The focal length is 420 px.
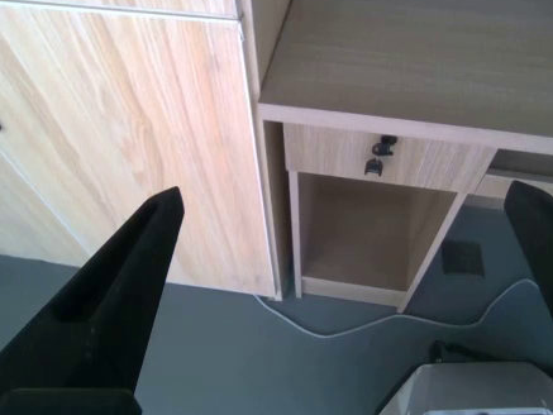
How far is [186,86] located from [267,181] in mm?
207

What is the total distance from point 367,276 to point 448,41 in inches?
23.67

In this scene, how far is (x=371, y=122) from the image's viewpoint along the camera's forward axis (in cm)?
53.6

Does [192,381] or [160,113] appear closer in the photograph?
[160,113]

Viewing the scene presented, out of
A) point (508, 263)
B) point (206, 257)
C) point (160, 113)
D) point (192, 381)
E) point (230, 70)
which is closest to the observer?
point (230, 70)

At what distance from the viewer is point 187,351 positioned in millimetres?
1084

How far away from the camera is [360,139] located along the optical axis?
57.6 centimetres

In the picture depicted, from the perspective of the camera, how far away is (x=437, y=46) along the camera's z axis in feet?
2.005

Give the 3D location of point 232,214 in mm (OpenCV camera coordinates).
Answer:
(-82, 15, 782)

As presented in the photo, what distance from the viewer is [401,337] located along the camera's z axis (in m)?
1.070

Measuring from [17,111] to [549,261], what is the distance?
731 mm

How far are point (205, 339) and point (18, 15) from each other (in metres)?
0.829

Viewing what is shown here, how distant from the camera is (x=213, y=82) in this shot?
0.538 m

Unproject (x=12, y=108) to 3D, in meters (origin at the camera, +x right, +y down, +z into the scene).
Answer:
(-0.392, -0.147, 0.645)

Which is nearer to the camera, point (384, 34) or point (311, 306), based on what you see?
point (384, 34)

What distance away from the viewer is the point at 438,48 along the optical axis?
23.90 inches

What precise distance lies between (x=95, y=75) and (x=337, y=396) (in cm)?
86.0

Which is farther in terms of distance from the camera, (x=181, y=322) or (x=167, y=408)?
(x=181, y=322)

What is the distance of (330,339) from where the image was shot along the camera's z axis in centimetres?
108.0

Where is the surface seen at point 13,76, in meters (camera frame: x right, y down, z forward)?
(-0.358, -0.178, 0.594)

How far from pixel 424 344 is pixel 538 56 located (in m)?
0.744

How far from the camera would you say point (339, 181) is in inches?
47.21

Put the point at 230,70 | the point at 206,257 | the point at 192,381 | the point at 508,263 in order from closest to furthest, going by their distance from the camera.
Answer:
the point at 230,70 → the point at 206,257 → the point at 192,381 → the point at 508,263
